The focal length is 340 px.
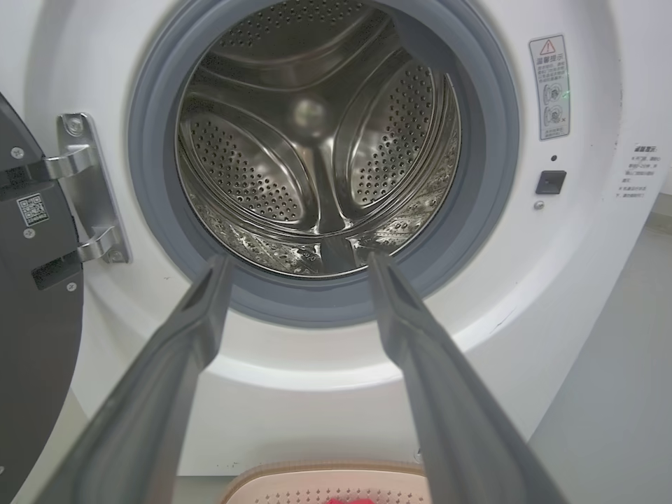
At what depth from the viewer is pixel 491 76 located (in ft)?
0.897

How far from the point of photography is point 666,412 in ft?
2.205

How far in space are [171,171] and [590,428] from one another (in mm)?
805

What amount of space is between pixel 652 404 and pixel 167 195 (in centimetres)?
92.7

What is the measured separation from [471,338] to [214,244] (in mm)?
313

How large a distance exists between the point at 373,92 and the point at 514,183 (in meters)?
0.398

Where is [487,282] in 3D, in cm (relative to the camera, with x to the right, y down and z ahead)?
(16.3, 3.3, 38.6)

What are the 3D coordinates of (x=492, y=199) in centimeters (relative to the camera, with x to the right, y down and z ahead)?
(14.5, -4.9, 33.1)

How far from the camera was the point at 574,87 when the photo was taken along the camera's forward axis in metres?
0.286

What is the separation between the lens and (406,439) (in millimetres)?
490

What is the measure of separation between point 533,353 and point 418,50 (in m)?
0.354

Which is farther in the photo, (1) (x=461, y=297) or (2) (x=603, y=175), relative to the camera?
(1) (x=461, y=297)

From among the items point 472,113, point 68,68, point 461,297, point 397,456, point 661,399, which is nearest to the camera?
point 68,68

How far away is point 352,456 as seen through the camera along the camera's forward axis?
19.86 inches

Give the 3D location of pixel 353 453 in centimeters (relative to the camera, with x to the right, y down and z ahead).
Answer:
(2.5, 29.1, 50.1)

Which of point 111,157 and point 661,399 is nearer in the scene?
point 111,157

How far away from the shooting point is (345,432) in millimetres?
471

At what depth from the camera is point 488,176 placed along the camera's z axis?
0.321 m

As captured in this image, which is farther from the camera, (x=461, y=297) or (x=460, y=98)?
(x=461, y=297)

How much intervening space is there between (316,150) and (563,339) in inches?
19.85

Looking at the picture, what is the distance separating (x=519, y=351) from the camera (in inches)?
16.23

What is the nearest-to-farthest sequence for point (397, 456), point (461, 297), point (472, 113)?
point (472, 113)
point (461, 297)
point (397, 456)

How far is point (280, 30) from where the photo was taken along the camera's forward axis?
1.793 feet
